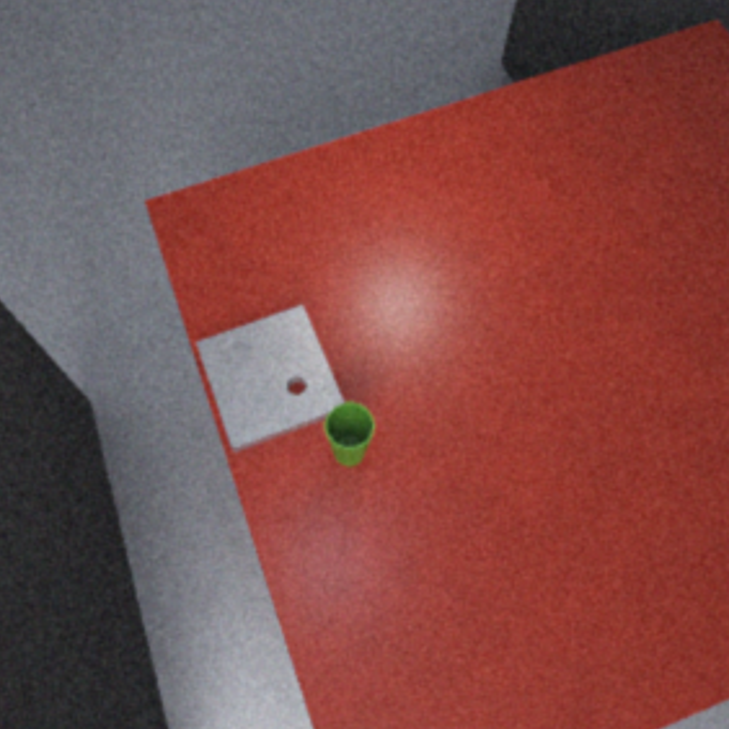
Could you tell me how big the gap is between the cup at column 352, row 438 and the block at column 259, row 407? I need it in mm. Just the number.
34
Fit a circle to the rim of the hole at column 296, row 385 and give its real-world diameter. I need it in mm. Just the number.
32
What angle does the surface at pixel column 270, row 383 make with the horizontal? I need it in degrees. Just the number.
0
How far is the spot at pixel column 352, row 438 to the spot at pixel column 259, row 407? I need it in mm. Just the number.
147
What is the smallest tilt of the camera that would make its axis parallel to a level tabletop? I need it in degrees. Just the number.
66
